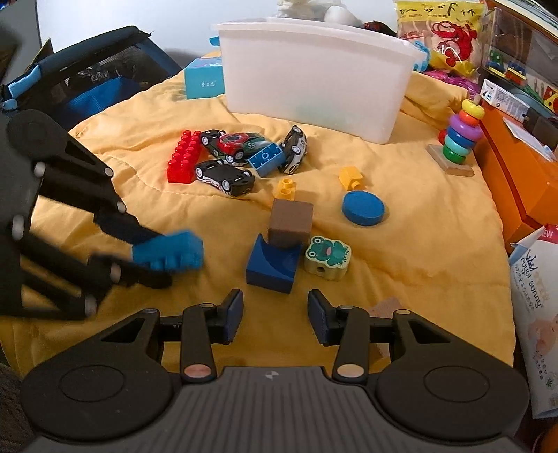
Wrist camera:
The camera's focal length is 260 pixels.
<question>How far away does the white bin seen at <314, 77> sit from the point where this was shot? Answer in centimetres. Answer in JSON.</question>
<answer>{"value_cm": 27}</answer>
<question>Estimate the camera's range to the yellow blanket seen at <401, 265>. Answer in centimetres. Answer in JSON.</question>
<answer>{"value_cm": 18}</answer>
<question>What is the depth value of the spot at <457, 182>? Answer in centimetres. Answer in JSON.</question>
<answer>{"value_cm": 27}</answer>
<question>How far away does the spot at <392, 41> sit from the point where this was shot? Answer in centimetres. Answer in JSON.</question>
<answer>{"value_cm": 20}</answer>
